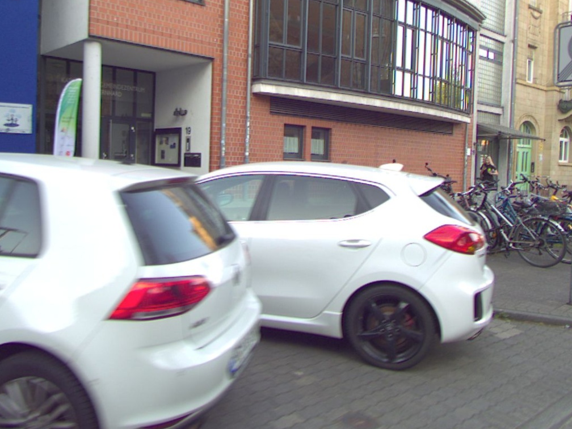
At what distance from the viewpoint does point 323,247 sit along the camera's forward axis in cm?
447

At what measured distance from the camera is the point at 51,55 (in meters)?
14.0

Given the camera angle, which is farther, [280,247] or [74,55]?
[74,55]

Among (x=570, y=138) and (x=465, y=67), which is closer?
(x=465, y=67)

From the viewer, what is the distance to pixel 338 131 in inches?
730

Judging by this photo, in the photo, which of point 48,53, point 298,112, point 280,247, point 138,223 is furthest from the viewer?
point 298,112

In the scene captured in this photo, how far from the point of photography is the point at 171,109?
16.0m

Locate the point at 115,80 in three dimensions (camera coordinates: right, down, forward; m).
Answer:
(-5.75, -4.34, 18.29)

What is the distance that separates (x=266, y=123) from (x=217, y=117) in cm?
183

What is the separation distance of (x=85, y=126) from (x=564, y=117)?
88.8 feet

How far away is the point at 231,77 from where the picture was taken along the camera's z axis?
15.0 meters

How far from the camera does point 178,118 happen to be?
1580cm

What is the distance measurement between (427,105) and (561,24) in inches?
561

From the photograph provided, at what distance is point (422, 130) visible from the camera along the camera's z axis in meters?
22.2

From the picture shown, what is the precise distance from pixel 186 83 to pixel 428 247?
12.3 metres

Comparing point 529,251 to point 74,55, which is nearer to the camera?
point 529,251

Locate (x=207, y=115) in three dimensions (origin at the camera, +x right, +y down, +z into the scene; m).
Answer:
(-2.08, -2.55, 14.84)

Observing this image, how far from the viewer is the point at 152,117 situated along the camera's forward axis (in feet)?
54.5

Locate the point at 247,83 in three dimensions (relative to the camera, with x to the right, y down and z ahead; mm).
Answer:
(-1080, -3489, 15419)

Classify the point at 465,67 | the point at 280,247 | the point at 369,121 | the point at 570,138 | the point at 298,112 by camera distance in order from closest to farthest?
the point at 280,247 < the point at 298,112 < the point at 369,121 < the point at 465,67 < the point at 570,138

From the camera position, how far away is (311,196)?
4555 millimetres

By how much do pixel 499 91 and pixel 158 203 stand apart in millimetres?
27574

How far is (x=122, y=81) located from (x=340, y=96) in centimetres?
711
